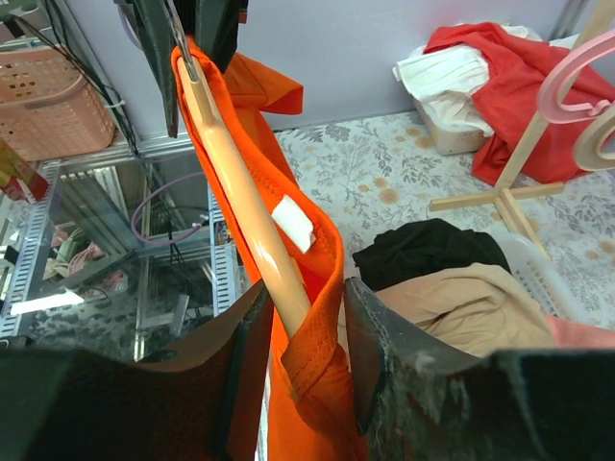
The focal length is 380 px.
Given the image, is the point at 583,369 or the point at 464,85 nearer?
the point at 583,369

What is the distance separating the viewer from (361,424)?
0.11 meters

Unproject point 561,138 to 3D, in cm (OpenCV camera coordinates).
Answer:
(47.9, -18.4, 71.1)

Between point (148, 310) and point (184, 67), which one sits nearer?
point (184, 67)

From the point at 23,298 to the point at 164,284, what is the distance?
0.823ft

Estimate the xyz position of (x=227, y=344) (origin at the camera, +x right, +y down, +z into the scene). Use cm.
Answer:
(-1.8, 2.4, 8.2)

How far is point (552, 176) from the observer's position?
2.475ft

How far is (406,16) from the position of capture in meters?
0.78

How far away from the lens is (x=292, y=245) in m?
0.16

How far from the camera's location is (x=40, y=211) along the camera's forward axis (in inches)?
30.66

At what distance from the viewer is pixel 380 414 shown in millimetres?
79

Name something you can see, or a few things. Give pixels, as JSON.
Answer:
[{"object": "white neck label", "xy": [290, 224]}]

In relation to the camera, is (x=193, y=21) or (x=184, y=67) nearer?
(x=184, y=67)

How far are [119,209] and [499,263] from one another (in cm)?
73.8

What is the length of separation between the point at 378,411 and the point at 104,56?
855 millimetres

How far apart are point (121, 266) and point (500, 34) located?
2.869 ft

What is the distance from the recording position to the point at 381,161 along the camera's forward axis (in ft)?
2.71

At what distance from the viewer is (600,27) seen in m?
0.46
